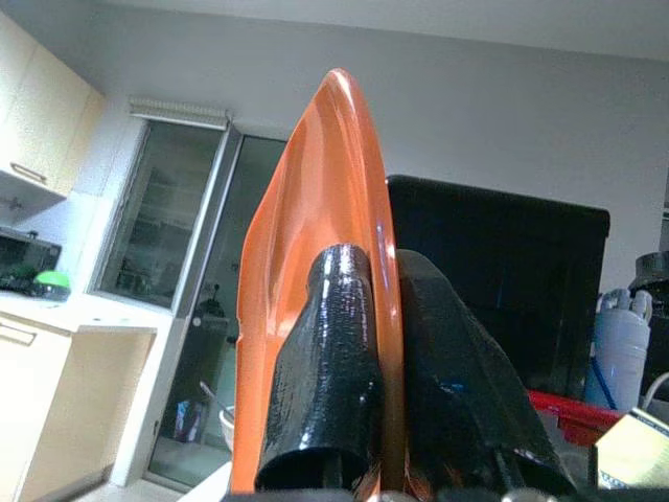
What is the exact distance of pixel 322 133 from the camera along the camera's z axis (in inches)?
6.10

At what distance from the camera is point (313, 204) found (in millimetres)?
158

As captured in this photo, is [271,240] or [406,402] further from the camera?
[271,240]

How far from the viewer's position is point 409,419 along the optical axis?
0.062 m

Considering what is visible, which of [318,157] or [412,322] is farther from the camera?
[318,157]

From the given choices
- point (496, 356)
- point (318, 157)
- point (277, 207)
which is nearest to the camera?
point (496, 356)

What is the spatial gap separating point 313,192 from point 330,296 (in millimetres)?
95

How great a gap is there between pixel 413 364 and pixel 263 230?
0.499ft

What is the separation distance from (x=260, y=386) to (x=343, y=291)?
0.143m

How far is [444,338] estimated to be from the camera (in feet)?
0.206

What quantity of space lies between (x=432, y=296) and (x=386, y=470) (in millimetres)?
27

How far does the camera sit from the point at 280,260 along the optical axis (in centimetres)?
18.3

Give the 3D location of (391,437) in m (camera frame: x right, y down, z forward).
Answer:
(0.008, 0.028, 0.062)

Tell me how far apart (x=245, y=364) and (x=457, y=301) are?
6.86 inches

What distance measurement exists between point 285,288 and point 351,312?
0.112m

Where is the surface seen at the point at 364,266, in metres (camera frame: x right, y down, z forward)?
(0.005, 0.003, 0.076)

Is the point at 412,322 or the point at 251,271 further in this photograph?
the point at 251,271

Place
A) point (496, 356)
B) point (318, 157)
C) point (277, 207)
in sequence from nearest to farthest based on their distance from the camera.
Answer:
point (496, 356), point (318, 157), point (277, 207)

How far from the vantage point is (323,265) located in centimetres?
7.9

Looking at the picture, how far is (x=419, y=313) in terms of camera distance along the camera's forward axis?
68 millimetres

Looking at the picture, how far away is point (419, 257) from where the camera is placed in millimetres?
84

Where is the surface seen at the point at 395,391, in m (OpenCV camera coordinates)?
(0.009, 0.021, 0.063)

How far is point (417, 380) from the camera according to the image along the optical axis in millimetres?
61
